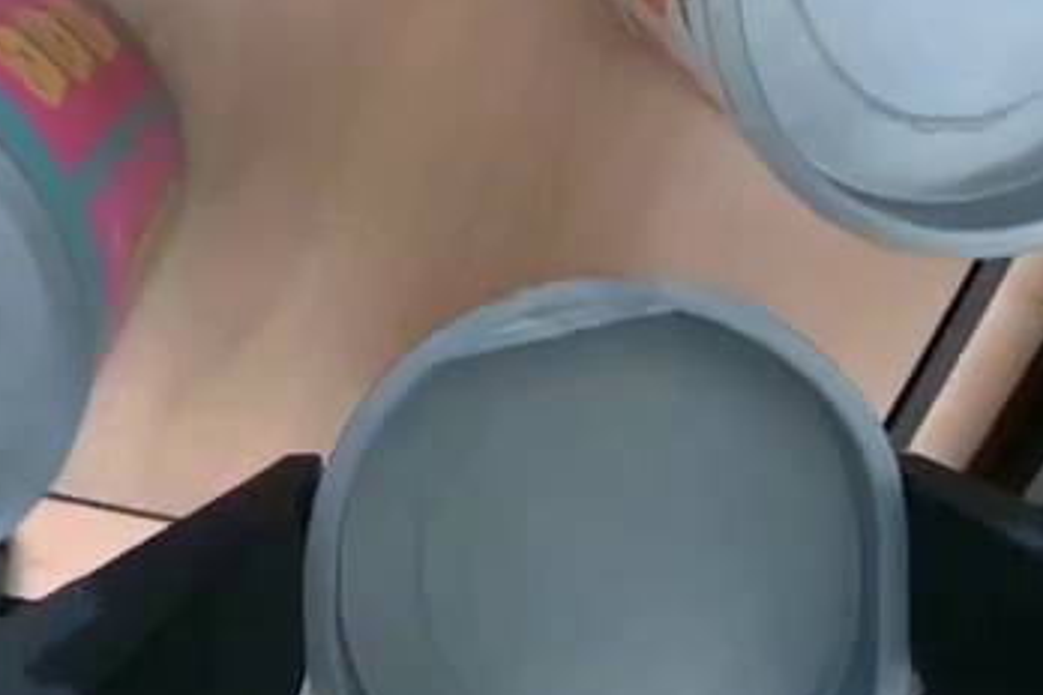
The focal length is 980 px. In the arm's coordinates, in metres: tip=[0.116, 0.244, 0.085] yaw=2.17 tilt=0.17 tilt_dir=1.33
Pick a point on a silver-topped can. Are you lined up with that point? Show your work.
Silver-topped can: at (600, 573)
Spot straight below the gripper: (617, 489)
Error right in the picture ~ -0.003 m
Error up in the picture ~ -0.004 m
Picture right, in the arm's axes = (cos(yaw), sin(yaw)) = (cos(2.17), sin(2.17)) = (-0.564, 0.826)
Picture up, in the arm's axes = (-sin(yaw), cos(yaw)) = (-0.826, -0.564)
Move = error right * picture right + error up * picture up = -0.003 * (-0.564, 0.826) + (-0.004) * (-0.826, -0.564) = (0.005, 0.000) m
New position = tip + move = (0.116, 0.244) + (0.005, 0.000) = (0.121, 0.244) m
Length of the move = sqrt(0.005**2 + 0.000**2) = 0.005 m
Lined up (within 0.02 m)? 0.005 < 0.02, so yes
